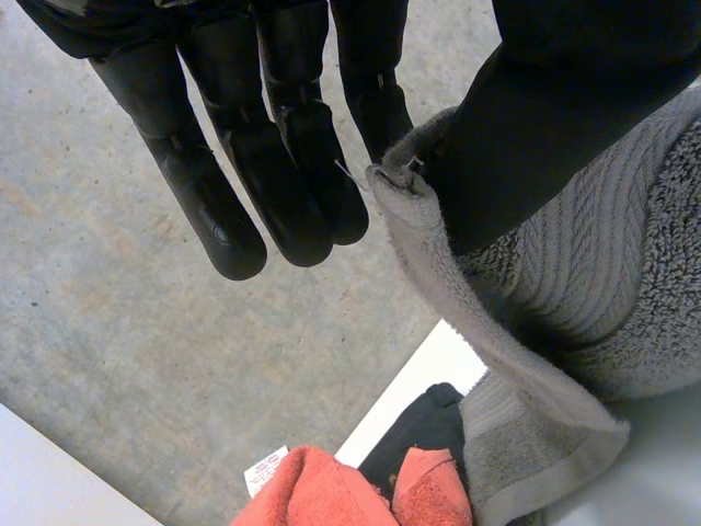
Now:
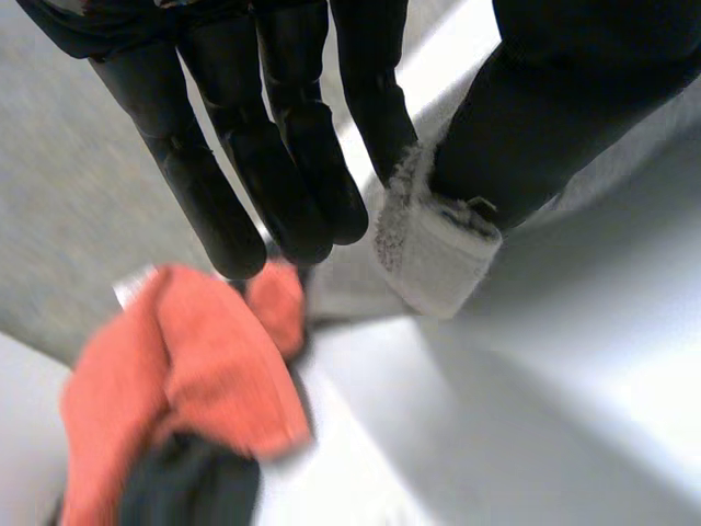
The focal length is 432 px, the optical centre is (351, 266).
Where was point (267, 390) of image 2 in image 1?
out of view
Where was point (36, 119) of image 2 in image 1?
[190, 294]
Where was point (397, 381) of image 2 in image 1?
out of view
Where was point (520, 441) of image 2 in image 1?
out of view
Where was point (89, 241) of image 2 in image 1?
[226, 407]
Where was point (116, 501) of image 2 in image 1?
out of view
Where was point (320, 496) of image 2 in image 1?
out of view
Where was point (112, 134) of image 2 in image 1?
[252, 300]
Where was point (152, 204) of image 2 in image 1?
[287, 365]
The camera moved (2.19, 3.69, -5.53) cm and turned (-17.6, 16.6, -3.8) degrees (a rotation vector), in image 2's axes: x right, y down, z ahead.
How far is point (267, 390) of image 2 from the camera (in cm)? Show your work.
In image 1: out of view, so can't triangulate
Depth ≈ 29.2 cm
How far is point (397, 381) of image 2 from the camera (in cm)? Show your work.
In image 1: out of view, so can't triangulate
Depth ≈ 28.1 cm
